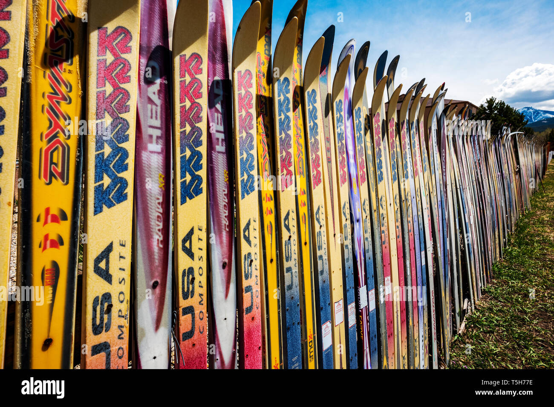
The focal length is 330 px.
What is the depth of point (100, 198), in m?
0.794
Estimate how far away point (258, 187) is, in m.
1.060
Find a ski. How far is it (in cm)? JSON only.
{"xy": [286, 191], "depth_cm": 113.0}
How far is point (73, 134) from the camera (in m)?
0.786
